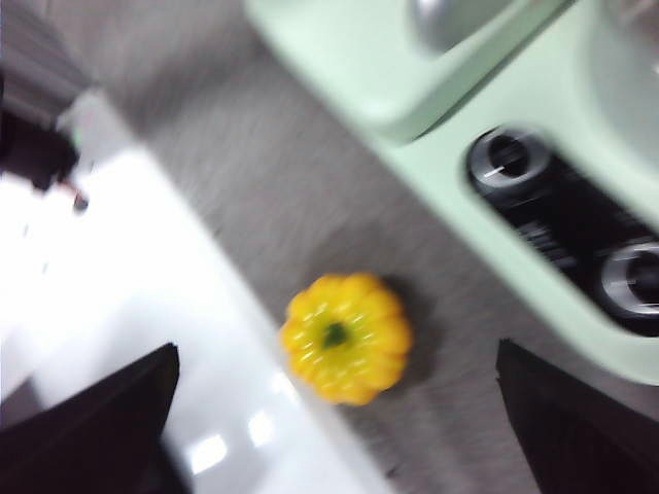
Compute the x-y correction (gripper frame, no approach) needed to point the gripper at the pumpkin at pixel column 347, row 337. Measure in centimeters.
Right 0.5 cm, down 8.0 cm.

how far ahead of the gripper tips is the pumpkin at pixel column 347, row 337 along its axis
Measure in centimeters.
Approx. 13.6 cm.

